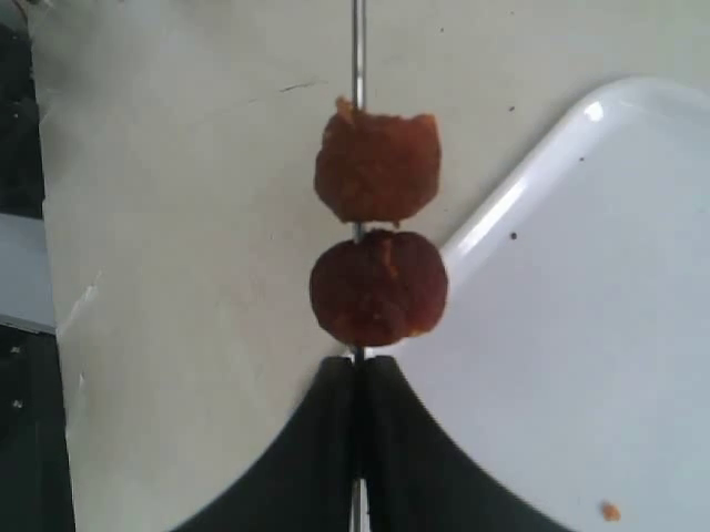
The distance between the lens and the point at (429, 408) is 10.1in.
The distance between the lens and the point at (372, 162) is 3.9in.
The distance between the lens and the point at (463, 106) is 13.1in.
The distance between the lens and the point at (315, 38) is 18.8in.
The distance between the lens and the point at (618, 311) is 8.8in.
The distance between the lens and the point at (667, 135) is 9.5in.
